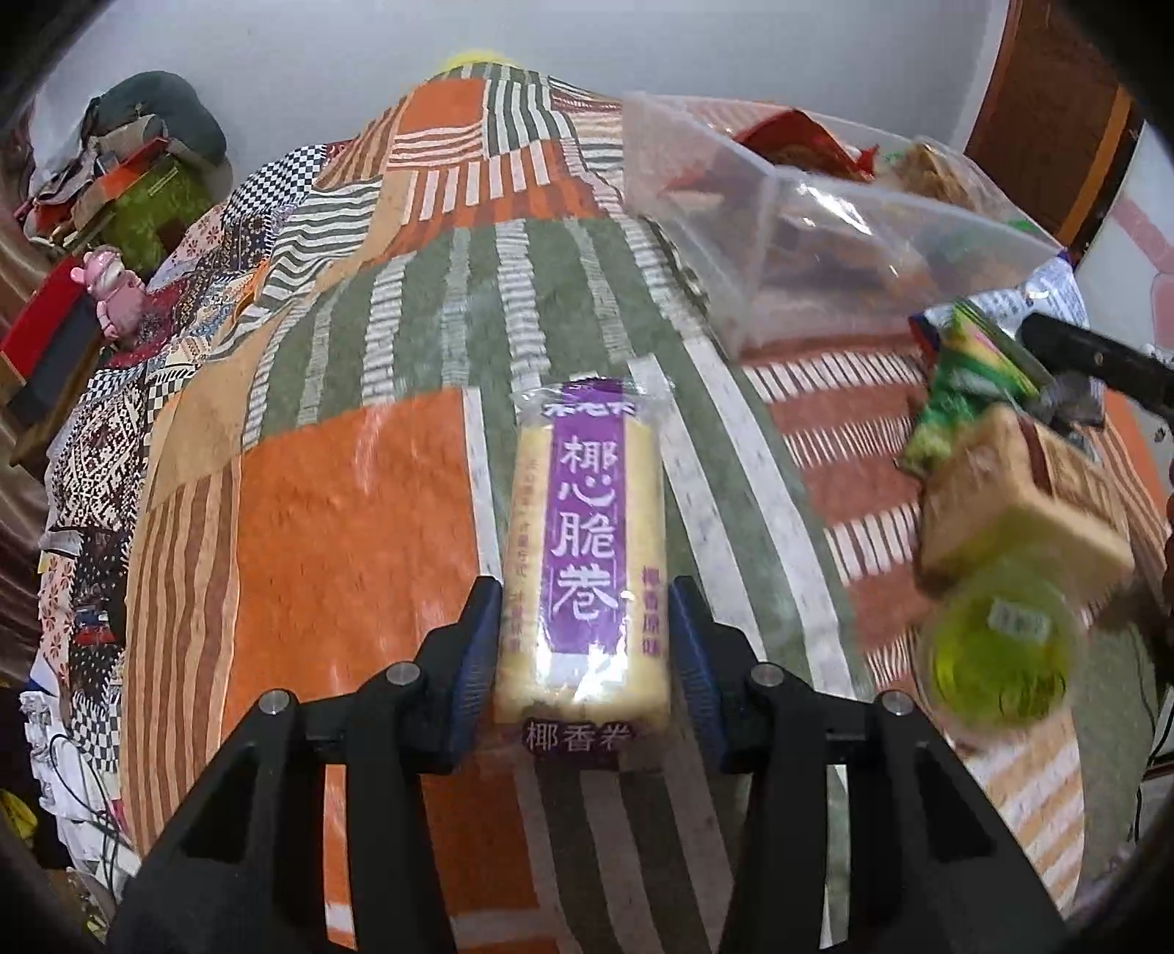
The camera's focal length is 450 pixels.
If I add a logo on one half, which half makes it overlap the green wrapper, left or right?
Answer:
Right.
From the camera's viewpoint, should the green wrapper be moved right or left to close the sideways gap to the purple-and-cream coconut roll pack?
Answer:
Left.
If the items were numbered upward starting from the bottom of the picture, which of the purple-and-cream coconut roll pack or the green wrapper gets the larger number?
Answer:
The green wrapper.
